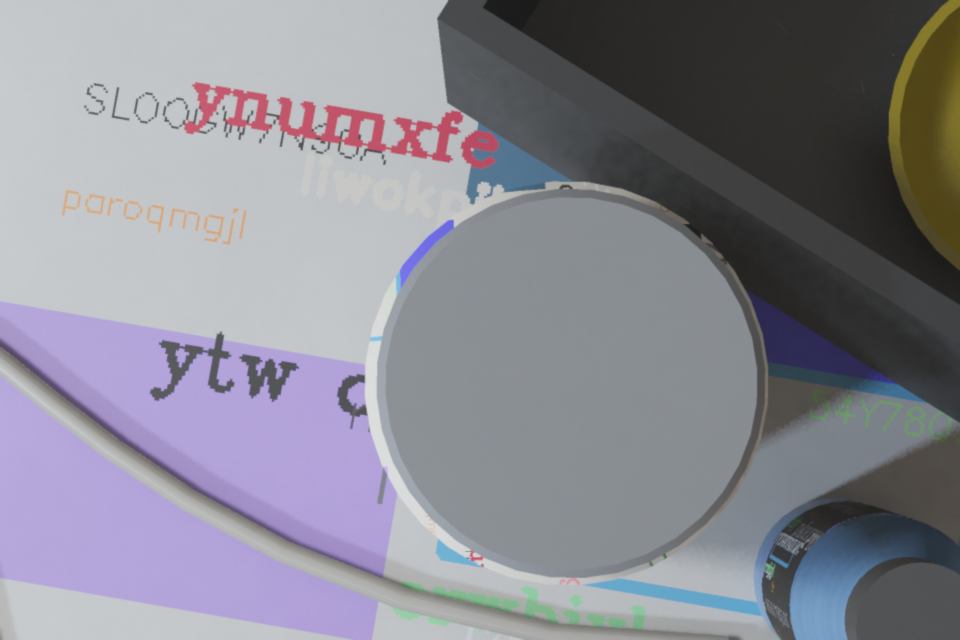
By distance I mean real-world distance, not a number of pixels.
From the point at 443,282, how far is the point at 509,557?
0.058m

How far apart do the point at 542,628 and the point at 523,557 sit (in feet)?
0.456

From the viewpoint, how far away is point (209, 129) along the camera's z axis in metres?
0.510

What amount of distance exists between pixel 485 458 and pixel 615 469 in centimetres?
2.7

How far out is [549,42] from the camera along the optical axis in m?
0.507

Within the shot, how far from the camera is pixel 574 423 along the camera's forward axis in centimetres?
36.6

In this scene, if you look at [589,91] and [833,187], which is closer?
[589,91]

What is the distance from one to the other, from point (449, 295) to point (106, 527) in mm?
182

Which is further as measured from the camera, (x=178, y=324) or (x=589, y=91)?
(x=178, y=324)

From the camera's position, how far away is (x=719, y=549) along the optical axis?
0.506m

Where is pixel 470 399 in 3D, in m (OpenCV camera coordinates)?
(-0.002, 0.016, 0.366)

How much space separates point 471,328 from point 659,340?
0.039 m

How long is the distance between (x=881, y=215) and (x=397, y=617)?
178 mm

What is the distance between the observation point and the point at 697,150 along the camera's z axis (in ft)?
1.276

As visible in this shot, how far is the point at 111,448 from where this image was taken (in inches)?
19.69

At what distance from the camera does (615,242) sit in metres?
0.367

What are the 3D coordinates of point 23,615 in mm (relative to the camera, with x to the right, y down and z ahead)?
(-129, 84, 505)

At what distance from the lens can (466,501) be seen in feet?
1.200

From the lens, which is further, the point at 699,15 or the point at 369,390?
the point at 699,15

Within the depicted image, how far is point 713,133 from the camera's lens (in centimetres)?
50.7

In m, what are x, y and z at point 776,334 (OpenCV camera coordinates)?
(0.084, 0.004, 0.508)
